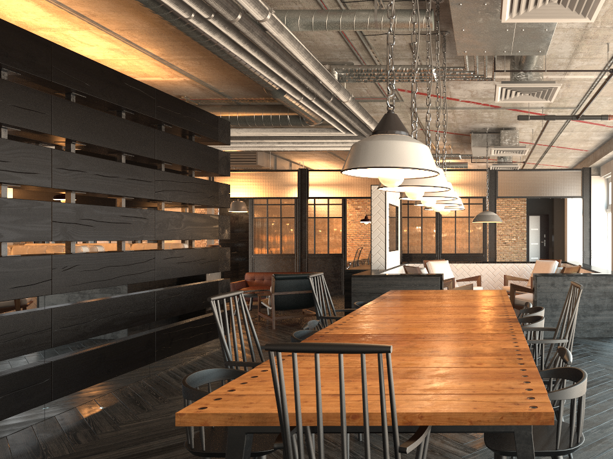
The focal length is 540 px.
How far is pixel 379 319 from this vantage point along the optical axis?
11.4 feet

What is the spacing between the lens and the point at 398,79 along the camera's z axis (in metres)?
5.31

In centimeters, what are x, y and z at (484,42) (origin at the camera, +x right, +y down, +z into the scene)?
(135, -149, 406)

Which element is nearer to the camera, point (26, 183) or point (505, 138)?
point (26, 183)

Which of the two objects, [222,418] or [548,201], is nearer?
[222,418]

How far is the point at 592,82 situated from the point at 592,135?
11.0 ft

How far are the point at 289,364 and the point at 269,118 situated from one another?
5.33 m

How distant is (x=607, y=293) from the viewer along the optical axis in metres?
6.09

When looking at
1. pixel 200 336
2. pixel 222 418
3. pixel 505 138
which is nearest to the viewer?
pixel 222 418

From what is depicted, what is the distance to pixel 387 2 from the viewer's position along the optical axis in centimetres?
411

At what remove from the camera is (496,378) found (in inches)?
74.0

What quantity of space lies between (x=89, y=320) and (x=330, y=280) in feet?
26.2

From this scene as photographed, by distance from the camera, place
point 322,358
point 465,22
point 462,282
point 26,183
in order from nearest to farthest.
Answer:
point 322,358 < point 465,22 < point 26,183 < point 462,282

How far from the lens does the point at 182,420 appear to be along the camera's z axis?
1.82 meters

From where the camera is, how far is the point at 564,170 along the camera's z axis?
1009 cm

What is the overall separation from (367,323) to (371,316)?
294mm

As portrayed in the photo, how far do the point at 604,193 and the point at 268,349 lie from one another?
11.1m

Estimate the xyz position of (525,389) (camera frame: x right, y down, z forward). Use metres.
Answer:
(0.73, 0.55, 1.71)

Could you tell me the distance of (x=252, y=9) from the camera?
3.54 metres

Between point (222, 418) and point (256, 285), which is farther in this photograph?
point (256, 285)

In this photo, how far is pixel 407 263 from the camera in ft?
33.9

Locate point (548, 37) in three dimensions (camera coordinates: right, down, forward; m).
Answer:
(1.79, -1.49, 3.80)

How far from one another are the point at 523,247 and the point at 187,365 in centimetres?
1128
